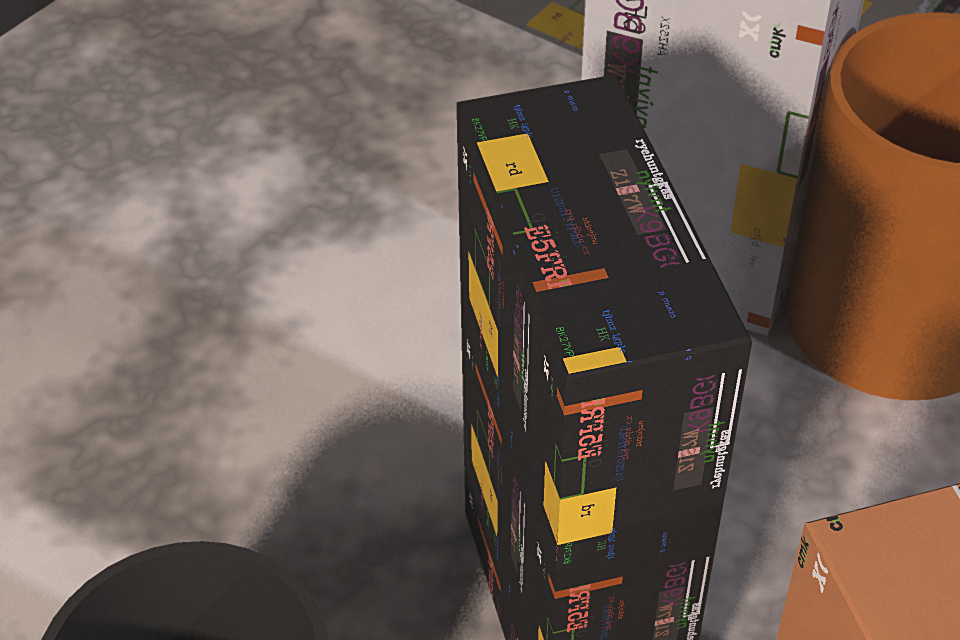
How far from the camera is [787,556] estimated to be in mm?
489

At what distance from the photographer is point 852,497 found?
504 mm

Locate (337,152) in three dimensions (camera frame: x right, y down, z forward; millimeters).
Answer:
(-55, -64, 616)

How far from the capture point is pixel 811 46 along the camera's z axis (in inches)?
18.11

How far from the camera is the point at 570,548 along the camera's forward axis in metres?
0.365

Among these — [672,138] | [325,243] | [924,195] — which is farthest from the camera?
[325,243]

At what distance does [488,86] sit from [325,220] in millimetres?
98

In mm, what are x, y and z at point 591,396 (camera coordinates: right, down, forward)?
(23, 16, 326)

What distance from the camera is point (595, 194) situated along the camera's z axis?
14.00 inches

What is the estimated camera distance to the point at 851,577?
1.025 ft

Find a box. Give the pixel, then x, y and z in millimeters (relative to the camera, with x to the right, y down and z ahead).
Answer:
[589,370], at (22, 10, 321)

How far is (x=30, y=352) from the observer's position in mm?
547

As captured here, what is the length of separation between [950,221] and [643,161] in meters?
0.148

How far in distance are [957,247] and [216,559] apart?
0.781 ft

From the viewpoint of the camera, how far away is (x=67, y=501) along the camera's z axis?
1.656 ft

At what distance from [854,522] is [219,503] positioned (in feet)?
0.792

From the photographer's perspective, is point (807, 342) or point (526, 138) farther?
point (807, 342)

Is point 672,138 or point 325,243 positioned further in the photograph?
point 325,243
